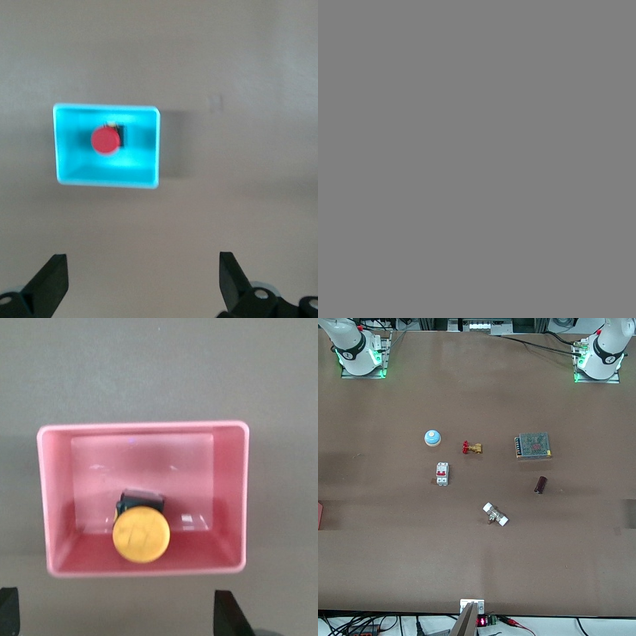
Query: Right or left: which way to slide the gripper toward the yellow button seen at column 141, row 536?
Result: Right
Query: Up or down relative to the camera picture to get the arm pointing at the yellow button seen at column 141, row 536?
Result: Up
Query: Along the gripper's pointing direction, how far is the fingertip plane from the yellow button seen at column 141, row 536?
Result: 2.5 inches
